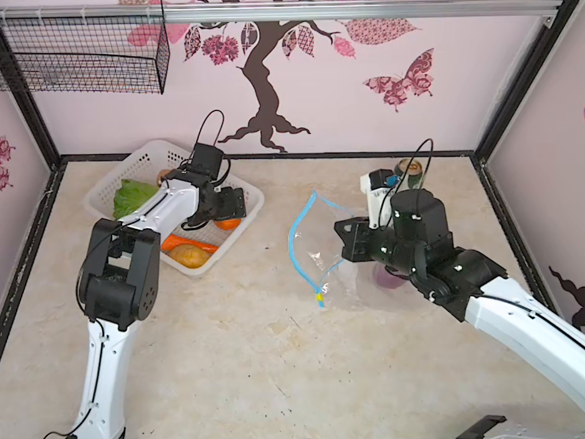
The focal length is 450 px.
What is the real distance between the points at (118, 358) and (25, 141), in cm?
75.8
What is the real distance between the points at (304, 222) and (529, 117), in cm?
68.0
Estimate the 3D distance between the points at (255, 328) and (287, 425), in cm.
19.1
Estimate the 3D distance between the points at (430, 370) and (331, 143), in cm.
63.0
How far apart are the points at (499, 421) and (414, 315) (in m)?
0.287
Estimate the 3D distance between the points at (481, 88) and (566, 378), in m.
0.871
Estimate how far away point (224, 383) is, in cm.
86.6
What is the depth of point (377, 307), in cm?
95.8
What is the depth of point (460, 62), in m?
1.095
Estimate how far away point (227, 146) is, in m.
1.260
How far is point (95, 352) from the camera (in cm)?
62.9
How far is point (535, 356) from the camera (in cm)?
49.1
